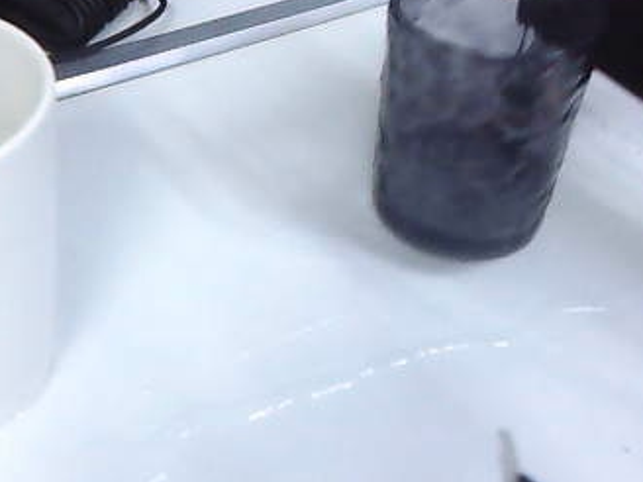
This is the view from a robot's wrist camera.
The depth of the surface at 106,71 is 0.43 m.
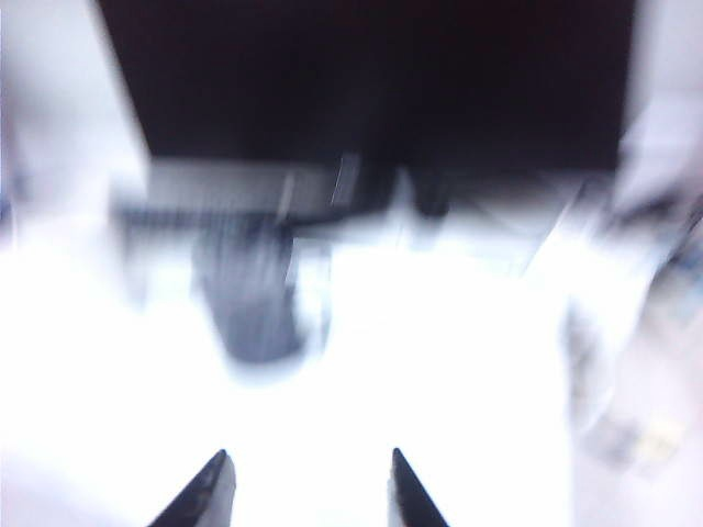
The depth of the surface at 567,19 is 0.40 m.
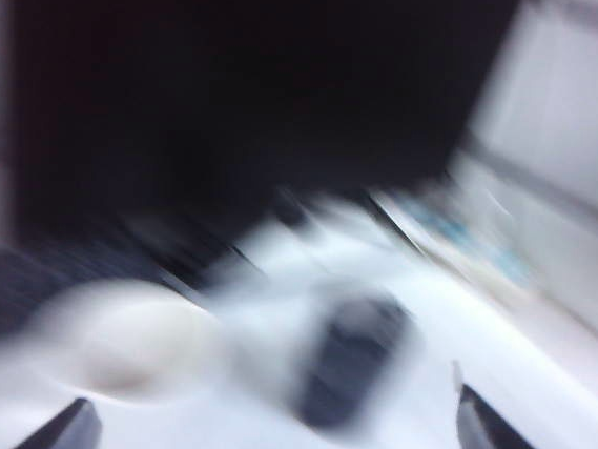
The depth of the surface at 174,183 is 0.43 m.
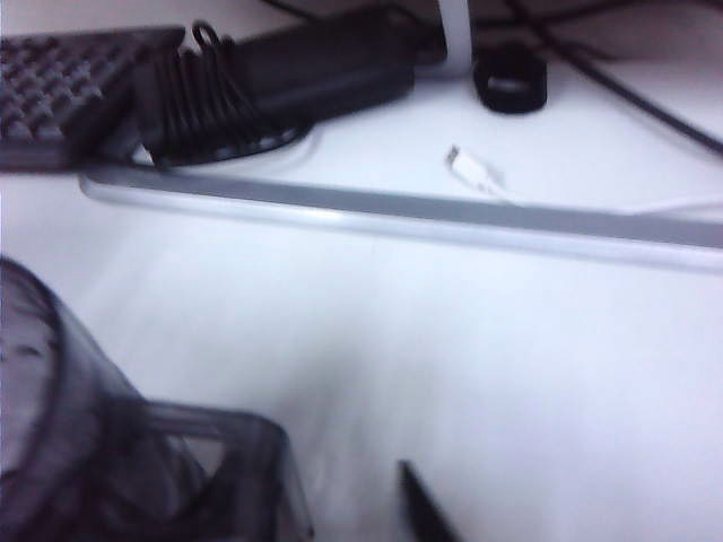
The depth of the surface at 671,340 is 0.17 m.
